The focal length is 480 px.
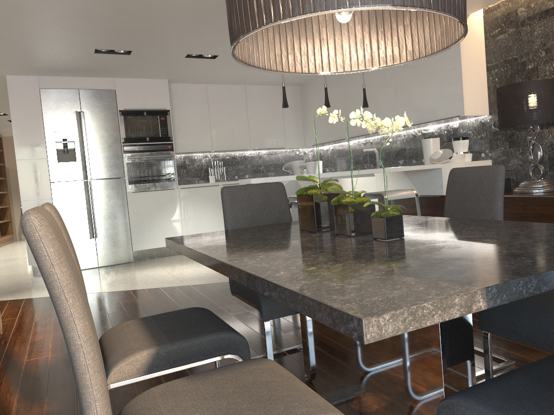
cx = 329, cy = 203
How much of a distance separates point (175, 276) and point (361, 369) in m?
4.02

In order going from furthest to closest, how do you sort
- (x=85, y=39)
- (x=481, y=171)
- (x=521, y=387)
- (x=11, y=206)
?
1. (x=11, y=206)
2. (x=85, y=39)
3. (x=481, y=171)
4. (x=521, y=387)

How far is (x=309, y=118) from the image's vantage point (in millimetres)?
7790

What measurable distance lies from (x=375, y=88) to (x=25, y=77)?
14.3 feet

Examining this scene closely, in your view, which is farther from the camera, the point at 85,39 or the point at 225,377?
the point at 85,39

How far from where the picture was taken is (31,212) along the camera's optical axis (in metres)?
0.76

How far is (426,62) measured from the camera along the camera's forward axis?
5.25 m

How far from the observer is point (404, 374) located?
142 cm

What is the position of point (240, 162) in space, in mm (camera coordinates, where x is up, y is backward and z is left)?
(658, -7845, 1464)

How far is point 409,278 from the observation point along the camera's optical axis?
0.97m

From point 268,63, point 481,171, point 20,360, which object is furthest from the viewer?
point 20,360

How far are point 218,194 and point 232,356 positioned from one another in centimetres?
566

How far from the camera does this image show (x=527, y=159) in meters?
4.66

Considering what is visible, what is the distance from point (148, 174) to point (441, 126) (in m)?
3.99

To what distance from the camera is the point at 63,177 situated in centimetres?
609

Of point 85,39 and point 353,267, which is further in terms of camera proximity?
point 85,39

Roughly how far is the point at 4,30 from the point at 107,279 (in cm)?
268

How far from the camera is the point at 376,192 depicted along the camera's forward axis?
4.00 meters

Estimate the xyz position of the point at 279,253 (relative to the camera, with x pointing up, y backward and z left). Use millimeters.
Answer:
(-152, -1414, 147)

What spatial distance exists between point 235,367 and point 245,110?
6.63 meters

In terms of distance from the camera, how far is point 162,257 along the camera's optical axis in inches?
265

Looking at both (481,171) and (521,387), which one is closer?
(521,387)

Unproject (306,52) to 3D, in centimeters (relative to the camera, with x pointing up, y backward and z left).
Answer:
(53, -169, 8)
